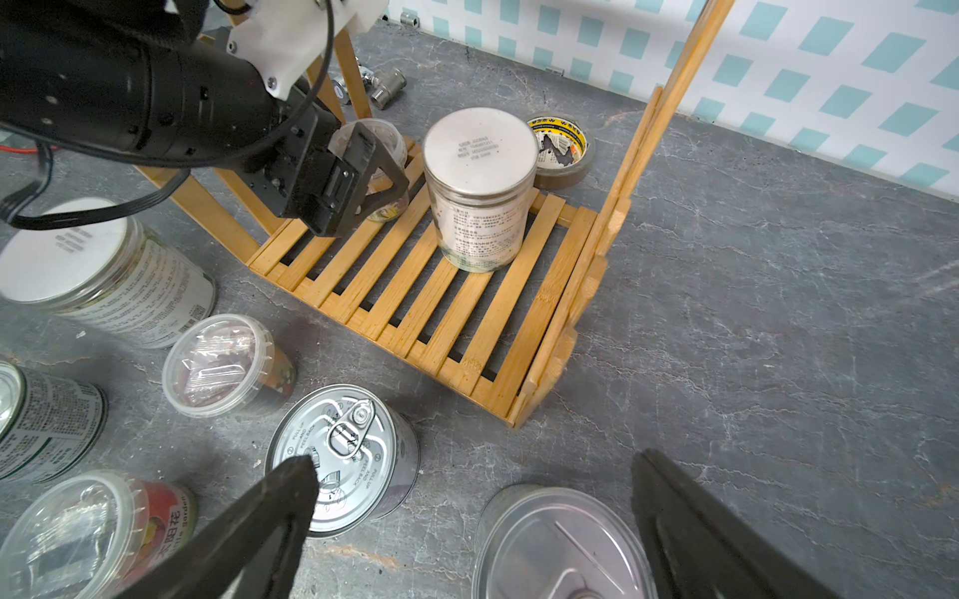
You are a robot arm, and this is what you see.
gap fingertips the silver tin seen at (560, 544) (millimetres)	81
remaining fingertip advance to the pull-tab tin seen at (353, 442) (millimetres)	76
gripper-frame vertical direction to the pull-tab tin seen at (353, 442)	down
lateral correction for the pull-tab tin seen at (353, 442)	left
